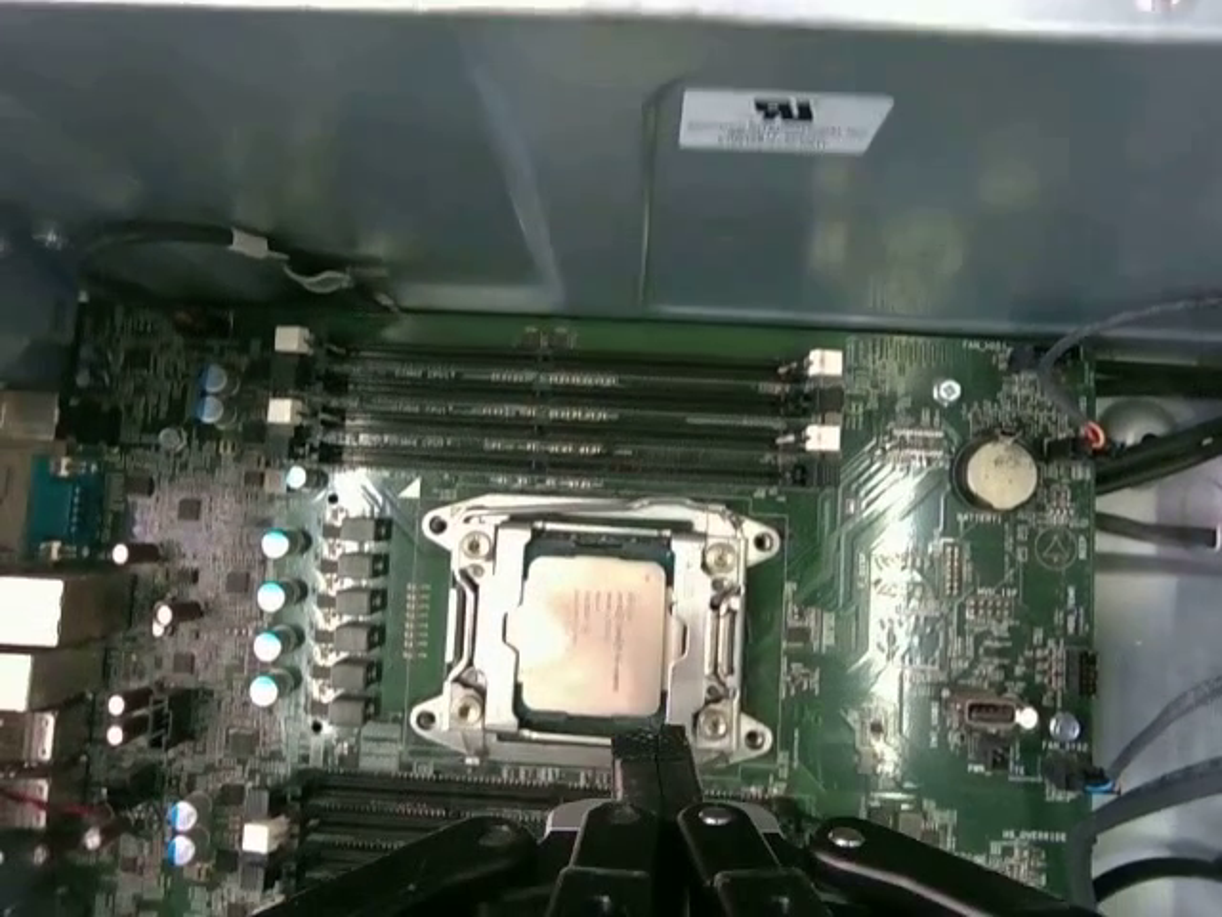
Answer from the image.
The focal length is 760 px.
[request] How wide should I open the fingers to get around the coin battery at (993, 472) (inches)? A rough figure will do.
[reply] The width across the coin battery at (993, 472) works out to 1 in.
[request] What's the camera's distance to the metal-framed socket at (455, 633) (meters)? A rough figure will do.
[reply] The range from the camera to the metal-framed socket at (455, 633) is 0.21 m.
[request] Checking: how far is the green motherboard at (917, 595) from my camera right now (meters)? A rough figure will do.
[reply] The green motherboard at (917, 595) appears at a camera distance of 0.22 m.
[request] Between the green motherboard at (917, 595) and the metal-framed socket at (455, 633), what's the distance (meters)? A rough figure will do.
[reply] Straight-line distance, the green motherboard at (917, 595) to the metal-framed socket at (455, 633): 0.13 m.
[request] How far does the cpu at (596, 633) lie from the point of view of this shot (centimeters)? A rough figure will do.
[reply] The distance from the camera to the cpu at (596, 633) is 21 cm.
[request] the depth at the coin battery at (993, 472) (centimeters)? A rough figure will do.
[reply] The coin battery at (993, 472) appears at a camera distance of 21 cm.
